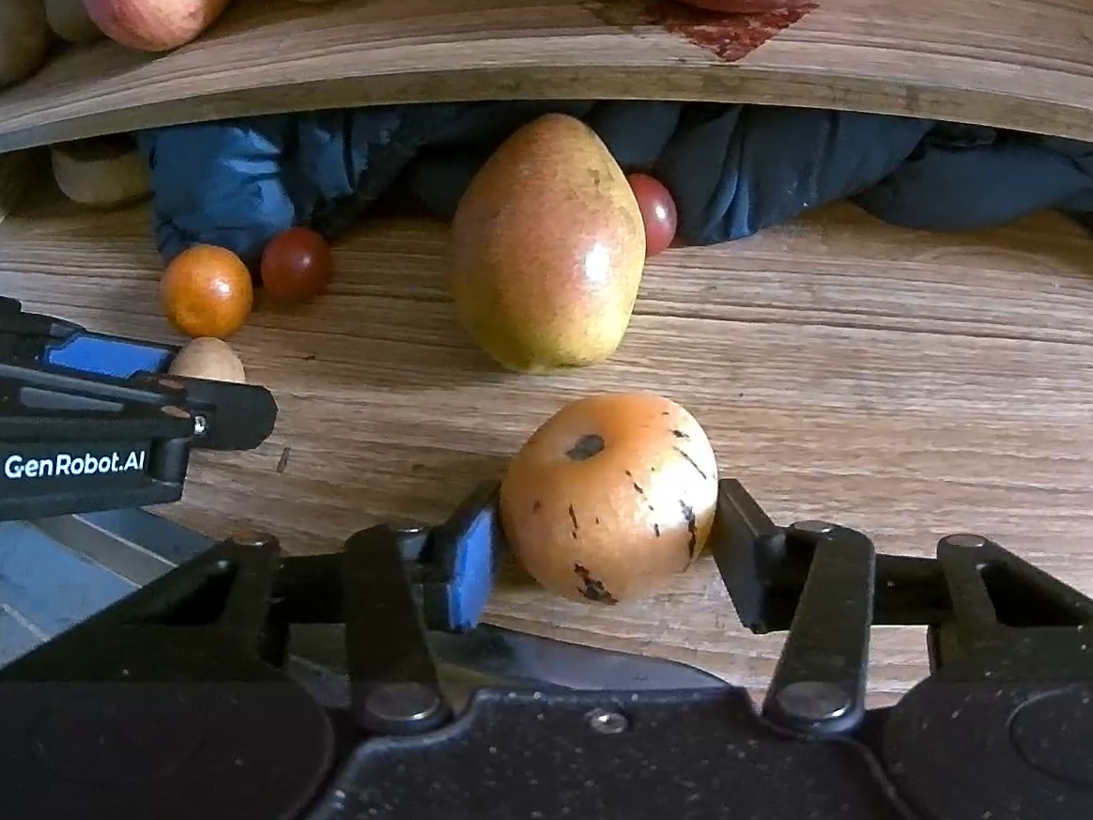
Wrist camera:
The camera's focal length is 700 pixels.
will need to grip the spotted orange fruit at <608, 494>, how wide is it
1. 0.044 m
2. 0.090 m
1
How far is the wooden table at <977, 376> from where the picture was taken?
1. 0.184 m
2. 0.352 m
1
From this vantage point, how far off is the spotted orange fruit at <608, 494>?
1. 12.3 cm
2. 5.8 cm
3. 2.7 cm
1
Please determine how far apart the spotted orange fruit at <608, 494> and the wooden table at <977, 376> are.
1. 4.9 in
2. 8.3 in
1
